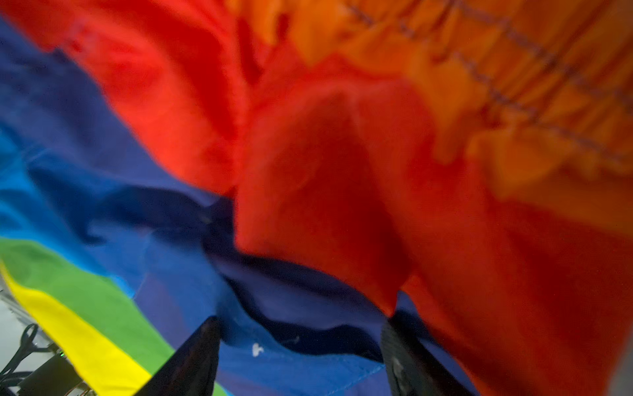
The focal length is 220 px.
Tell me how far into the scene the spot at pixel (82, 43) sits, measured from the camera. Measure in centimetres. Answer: 6.4 centimeters
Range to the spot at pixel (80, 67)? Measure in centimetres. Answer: 6.7 centimeters
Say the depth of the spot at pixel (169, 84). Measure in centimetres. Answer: 6.3 centimeters
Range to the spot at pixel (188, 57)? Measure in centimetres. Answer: 6.0 centimeters
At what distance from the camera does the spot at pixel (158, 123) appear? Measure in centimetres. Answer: 6.8 centimeters
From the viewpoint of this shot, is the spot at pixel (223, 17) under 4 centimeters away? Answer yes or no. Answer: no
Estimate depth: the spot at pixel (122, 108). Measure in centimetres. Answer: 6.8 centimeters
